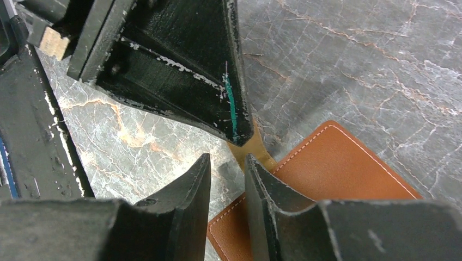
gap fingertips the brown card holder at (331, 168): 0.062 meters.
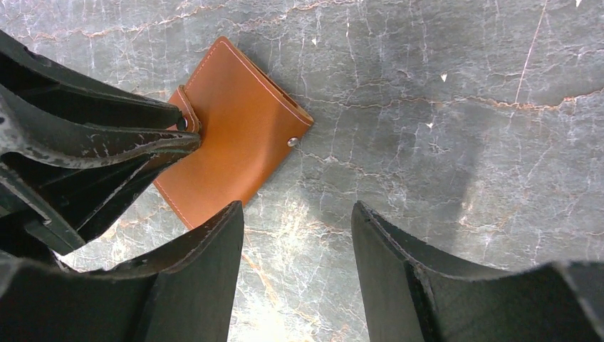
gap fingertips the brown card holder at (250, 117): 0.061 meters.
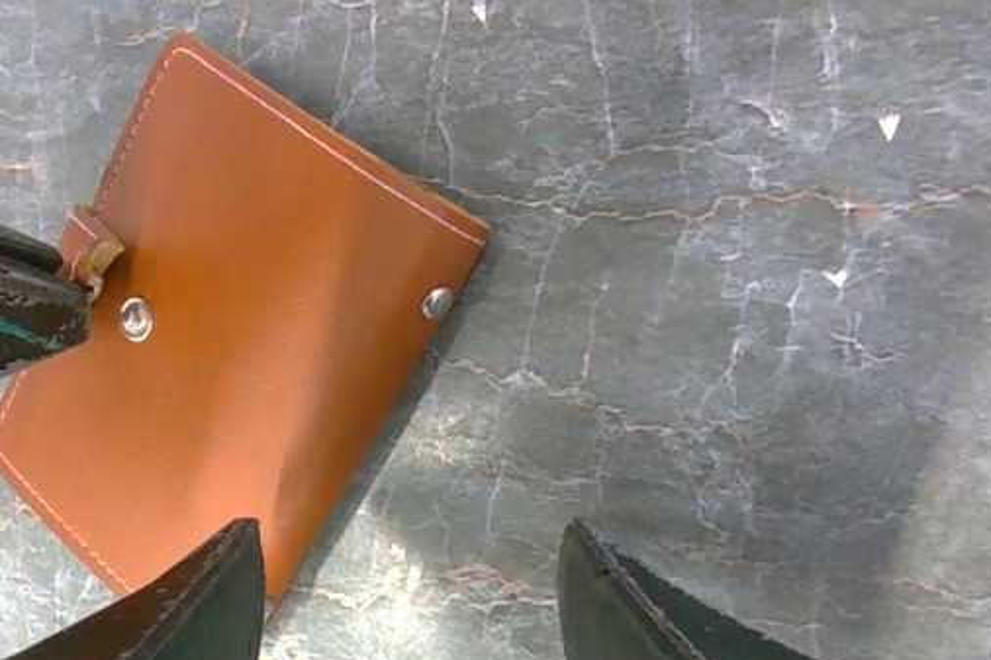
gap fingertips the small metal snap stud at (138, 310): 0.075 meters.
